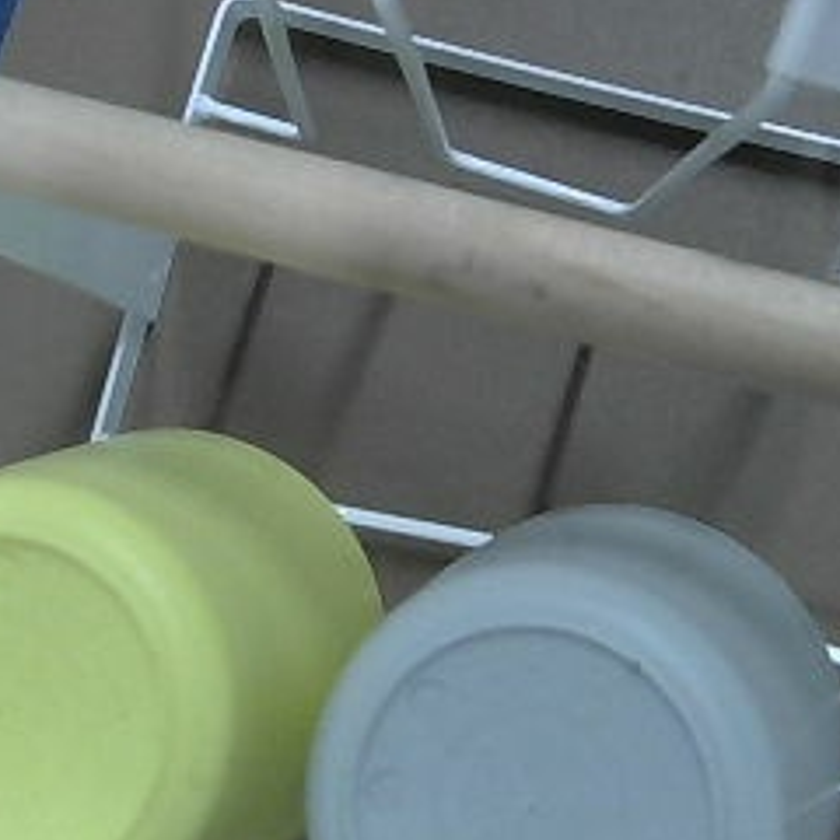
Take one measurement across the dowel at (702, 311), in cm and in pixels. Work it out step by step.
Actual span ≈ 1.2 cm
Edges: (690, 361), (716, 256)
Span in the image = √((716 - 690)² + (361 - 256)²) = 108 px
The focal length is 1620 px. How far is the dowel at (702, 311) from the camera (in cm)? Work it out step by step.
Distance from the camera = focal length × actual span / span in the image = 1620 × 1.2 / 108 = 18.0 cm
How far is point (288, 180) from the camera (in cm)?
18.5
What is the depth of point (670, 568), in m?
0.214
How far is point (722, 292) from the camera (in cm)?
17.9
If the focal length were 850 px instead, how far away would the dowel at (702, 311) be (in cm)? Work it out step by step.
Distance from the camera = focal length × actual span / span in the image = 850 × 1.2 / 108 = 9.4 cm
